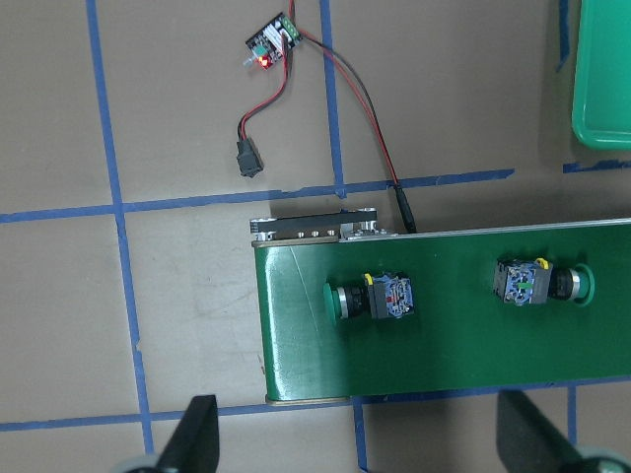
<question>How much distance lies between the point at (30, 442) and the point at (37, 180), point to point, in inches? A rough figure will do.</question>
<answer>distance from the point at (30, 442) to the point at (37, 180) is roughly 12in</answer>
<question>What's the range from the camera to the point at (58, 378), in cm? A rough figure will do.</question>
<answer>From the viewpoint of this photo, the point at (58, 378) is 51cm away.</answer>
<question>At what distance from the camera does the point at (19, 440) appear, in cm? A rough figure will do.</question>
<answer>The range from the camera to the point at (19, 440) is 52cm.</answer>
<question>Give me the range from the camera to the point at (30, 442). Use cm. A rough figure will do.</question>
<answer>The z-distance from the camera to the point at (30, 442) is 52cm.</answer>
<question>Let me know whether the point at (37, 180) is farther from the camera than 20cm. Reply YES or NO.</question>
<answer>YES</answer>
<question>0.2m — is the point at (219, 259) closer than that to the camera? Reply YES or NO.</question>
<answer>NO</answer>
